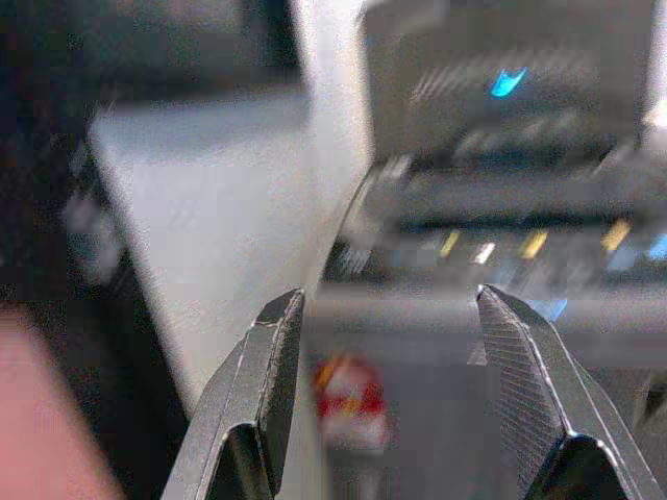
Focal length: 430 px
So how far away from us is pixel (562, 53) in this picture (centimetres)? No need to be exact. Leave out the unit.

59

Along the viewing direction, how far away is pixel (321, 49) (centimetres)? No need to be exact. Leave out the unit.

71

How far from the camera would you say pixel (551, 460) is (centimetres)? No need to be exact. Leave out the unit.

7

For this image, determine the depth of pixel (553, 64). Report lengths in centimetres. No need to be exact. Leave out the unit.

60

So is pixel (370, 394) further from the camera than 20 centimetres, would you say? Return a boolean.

True

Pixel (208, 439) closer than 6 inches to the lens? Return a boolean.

True

